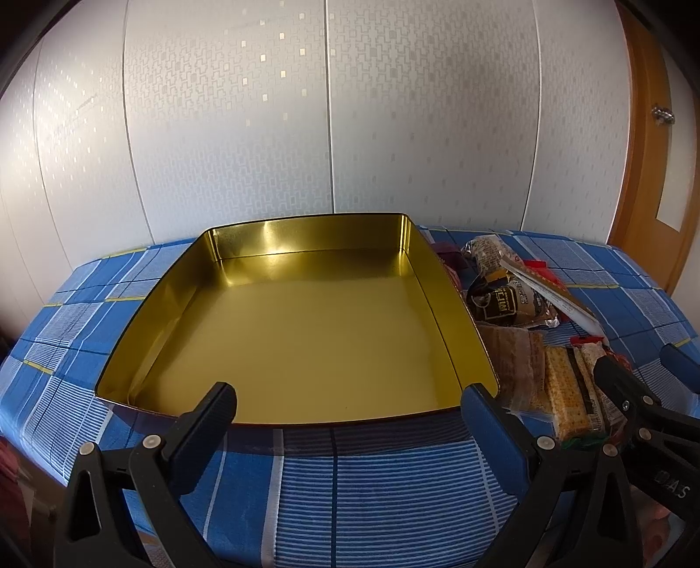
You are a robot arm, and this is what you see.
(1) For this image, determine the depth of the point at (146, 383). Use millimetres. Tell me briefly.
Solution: It's roughly 185 mm from the lens.
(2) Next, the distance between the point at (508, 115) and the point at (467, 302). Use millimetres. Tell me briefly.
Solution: About 393 mm.
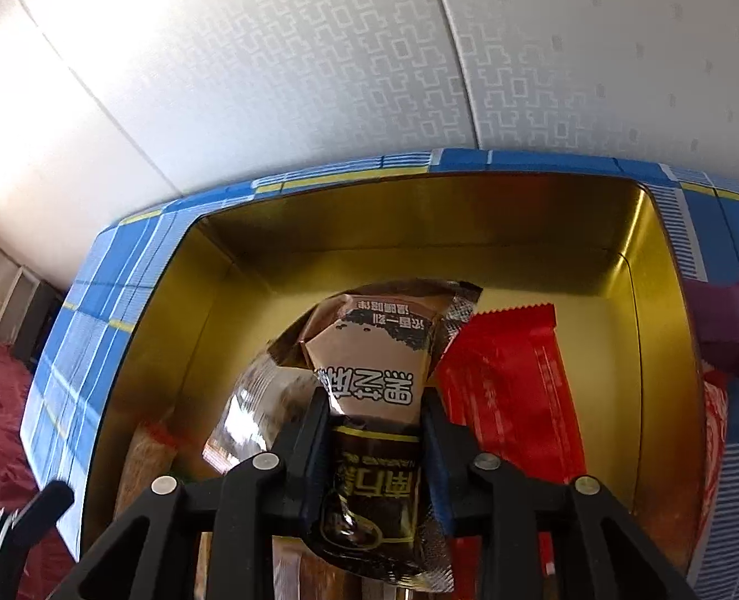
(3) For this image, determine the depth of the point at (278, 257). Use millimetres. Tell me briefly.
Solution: It's roughly 233 mm from the lens.
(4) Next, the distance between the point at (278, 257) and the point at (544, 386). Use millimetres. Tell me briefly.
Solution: About 187 mm.
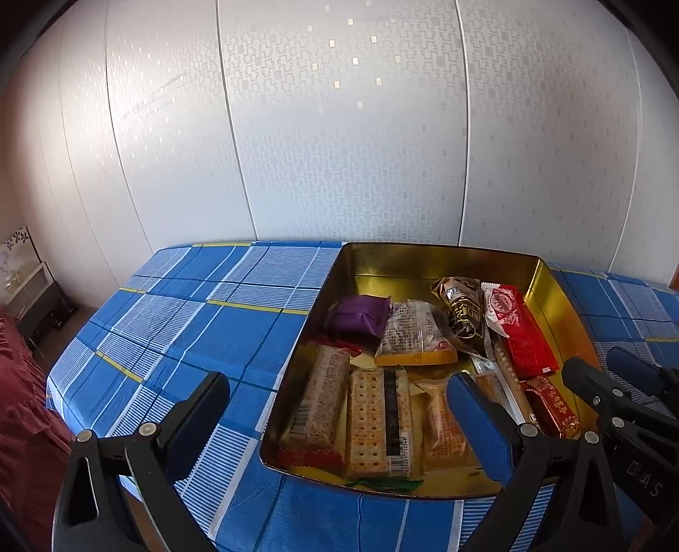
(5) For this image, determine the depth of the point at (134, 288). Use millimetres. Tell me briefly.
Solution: It's roughly 415 mm from the lens.
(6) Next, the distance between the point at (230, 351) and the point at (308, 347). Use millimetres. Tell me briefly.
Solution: About 110 mm.
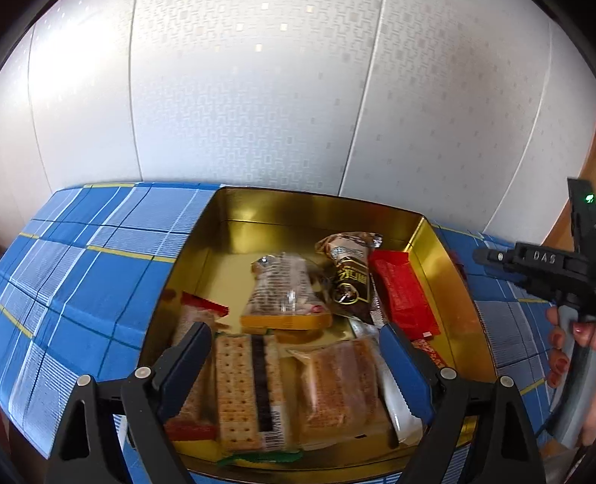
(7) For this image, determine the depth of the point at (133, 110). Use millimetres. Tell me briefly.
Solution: It's roughly 285 mm from the lens.
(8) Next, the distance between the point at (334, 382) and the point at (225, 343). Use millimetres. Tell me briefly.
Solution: About 84 mm.
